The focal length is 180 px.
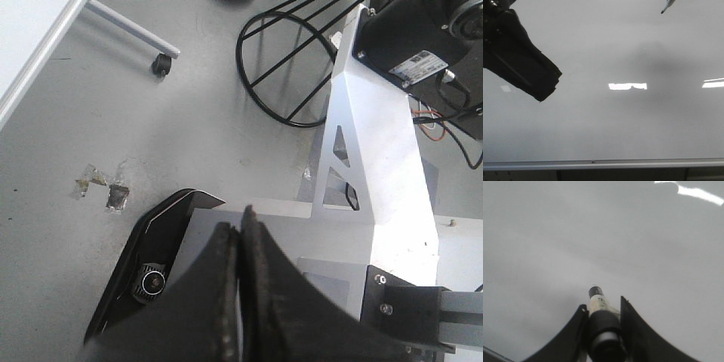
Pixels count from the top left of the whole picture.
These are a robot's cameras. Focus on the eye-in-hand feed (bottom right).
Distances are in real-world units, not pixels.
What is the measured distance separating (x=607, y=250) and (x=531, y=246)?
0.123m

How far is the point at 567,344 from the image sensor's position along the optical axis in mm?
72

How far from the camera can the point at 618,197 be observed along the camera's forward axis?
0.259 meters

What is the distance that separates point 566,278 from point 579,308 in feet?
0.674

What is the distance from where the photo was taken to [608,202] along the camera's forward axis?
260 mm

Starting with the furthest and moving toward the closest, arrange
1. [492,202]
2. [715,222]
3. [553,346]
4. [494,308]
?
[494,308] > [492,202] > [715,222] > [553,346]

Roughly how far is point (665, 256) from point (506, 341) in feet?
0.994

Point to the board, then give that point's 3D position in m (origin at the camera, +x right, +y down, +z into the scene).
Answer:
(596,238), at (-0.009, -0.043, 0.273)

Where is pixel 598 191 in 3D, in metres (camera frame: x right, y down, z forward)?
(-0.005, -0.104, 0.257)

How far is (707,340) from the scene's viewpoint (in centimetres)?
28.0

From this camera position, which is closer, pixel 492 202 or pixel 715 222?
pixel 715 222

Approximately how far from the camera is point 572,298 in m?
0.313

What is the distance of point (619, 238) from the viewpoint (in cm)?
27.1

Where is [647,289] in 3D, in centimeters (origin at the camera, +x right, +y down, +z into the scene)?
(6.8, 3.4, 28.1)

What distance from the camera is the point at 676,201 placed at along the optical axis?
262 mm

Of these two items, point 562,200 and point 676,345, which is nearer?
point 562,200

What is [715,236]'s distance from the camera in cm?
25.9

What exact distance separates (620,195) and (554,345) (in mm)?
230

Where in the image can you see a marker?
(598, 303)
